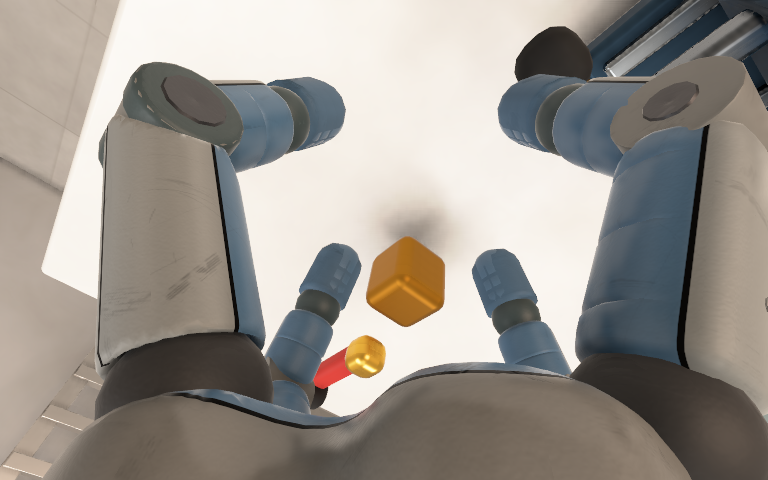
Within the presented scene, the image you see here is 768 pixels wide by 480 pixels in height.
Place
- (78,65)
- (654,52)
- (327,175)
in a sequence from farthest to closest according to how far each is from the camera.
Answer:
(78,65) > (327,175) > (654,52)

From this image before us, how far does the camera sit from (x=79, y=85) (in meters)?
1.293

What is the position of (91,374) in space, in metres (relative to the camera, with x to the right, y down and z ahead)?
(-0.922, 0.424, 1.229)

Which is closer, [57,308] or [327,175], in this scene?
[327,175]

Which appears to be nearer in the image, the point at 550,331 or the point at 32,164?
the point at 550,331

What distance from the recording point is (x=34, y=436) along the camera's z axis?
1083 millimetres

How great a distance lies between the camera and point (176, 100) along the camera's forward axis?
72 millimetres

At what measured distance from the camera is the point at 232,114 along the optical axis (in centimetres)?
8.2

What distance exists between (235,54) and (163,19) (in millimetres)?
49

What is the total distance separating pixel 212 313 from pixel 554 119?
3.53 inches

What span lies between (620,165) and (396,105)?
225mm

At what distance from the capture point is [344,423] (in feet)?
0.148

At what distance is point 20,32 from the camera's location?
1.199 m

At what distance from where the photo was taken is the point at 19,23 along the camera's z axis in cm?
118.0

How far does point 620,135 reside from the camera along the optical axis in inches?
2.91

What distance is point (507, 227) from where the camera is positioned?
33.7cm

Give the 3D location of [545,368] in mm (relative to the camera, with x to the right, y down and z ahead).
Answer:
(57, 45, 137)

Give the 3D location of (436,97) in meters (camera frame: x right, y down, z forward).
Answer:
(0.036, -0.099, 0.270)

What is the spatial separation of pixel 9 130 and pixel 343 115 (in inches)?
76.83

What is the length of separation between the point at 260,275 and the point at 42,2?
4.352 feet

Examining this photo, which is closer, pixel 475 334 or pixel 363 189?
pixel 363 189

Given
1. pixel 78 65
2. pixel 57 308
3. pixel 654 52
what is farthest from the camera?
pixel 57 308

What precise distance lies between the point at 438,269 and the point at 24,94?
1.728m
